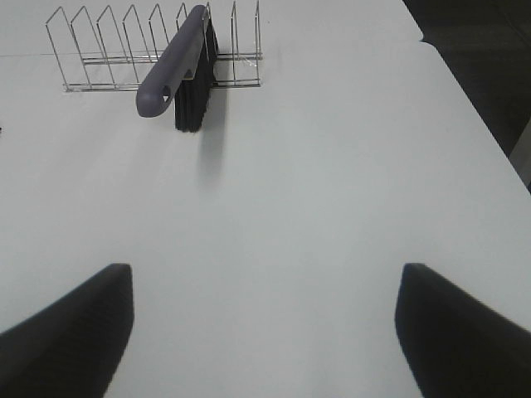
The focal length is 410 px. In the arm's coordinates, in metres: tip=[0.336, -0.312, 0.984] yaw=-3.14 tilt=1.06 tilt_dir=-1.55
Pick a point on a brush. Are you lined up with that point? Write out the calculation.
Brush: at (179, 66)
Where the gripper would land if lowered vertically: below the image
Gap right in the image ≈ -0.091 m
Gap up in the image ≈ 0.337 m
Image right, in the arm's axes = (cos(yaw), sin(yaw)) = (cos(-3.14), sin(-3.14)) = (-1.000, -0.002)
Image up, in the arm's axes = (-sin(yaw), cos(yaw)) = (0.002, -1.000)
Move = gap right × image right + gap up × image up = -0.091 × (-1.000, -0.002) + 0.337 × (0.002, -1.000) = (0.092, -0.337) m
Goal = tip + move = (0.336, -0.312) + (0.092, -0.337) = (0.428, -0.649) m
Distance to move = √(0.092² + (-0.337)²) = 0.349 m
Lined up (within 0.02 m)? 0.349 ≥ 0.02, so no
